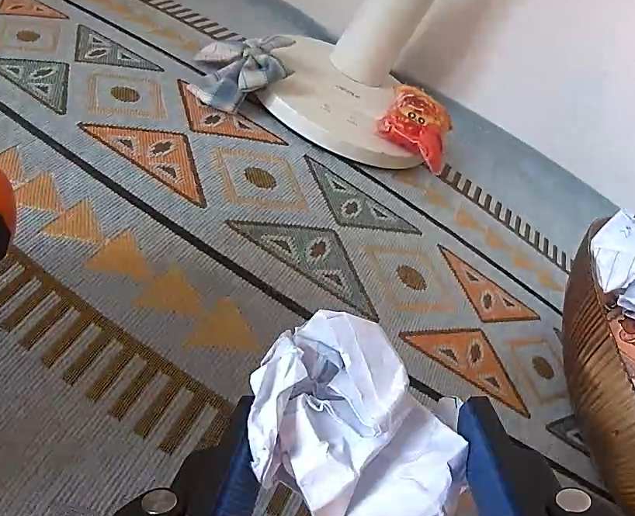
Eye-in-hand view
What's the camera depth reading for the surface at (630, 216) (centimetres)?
22.4
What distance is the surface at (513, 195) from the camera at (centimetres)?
39.8
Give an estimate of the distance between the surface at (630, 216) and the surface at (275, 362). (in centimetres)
22.3
